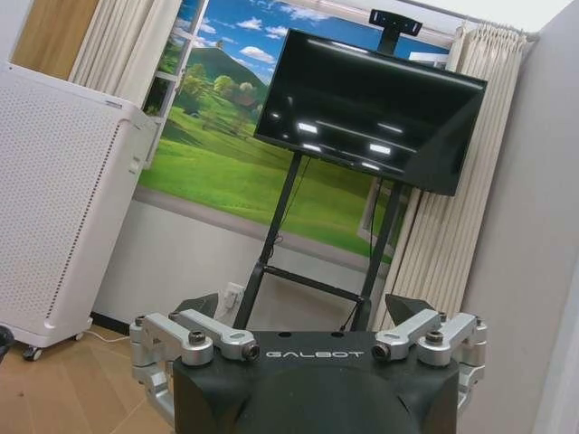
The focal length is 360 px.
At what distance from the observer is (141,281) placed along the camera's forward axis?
183.6 cm

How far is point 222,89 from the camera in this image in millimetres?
1888

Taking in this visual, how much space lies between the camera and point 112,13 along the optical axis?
5.810 feet

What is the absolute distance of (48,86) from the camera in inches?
53.70

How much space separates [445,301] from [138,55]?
1.911 m

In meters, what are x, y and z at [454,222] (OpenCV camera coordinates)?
(0.804, 0.012, 1.667)

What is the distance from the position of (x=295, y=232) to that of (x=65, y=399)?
1.150 m

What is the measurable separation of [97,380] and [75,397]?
151mm

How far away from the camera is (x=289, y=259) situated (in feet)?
5.951

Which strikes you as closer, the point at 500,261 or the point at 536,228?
the point at 536,228

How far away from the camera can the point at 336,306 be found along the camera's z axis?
1.789 m

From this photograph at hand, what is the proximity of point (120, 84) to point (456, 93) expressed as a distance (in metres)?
1.603

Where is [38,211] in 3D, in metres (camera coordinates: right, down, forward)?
(-0.936, -0.035, 1.329)

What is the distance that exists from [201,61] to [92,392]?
1633 millimetres

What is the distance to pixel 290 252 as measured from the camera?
1.816 meters

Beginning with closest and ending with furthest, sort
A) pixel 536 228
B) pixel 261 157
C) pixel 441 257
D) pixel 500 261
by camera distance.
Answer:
pixel 536 228
pixel 500 261
pixel 441 257
pixel 261 157

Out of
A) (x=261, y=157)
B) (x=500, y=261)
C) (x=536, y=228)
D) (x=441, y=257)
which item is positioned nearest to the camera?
(x=536, y=228)

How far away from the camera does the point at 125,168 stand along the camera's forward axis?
4.814ft

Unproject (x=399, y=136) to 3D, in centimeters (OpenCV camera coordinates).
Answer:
(51.5, -38.0, 158.7)

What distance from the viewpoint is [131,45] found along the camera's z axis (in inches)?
69.73

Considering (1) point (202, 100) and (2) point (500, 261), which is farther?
(1) point (202, 100)

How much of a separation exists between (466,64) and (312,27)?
815 mm

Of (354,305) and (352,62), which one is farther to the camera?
(354,305)
